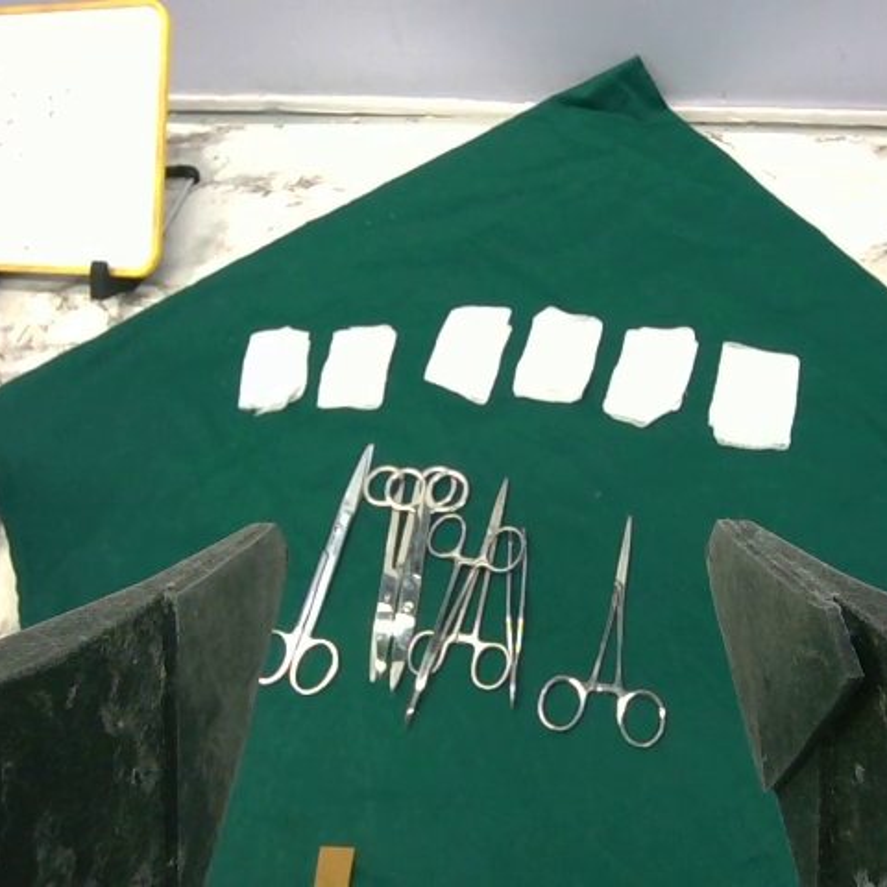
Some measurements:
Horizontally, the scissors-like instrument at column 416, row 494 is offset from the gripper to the left.
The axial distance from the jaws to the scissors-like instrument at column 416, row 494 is nineteen centimetres.
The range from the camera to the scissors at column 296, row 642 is forty-two centimetres.
